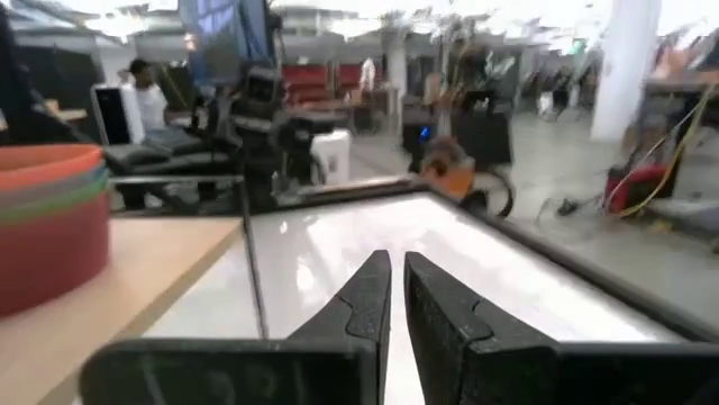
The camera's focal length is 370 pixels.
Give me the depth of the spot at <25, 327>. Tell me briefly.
The depth is 163 millimeters.
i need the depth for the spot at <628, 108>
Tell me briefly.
Depth: 3464 millimeters.
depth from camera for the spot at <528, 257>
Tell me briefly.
It's about 532 millimeters away.
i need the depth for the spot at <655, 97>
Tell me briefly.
That's 2755 millimeters.
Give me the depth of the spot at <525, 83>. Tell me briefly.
The spot at <525, 83> sits about 4037 millimeters away.
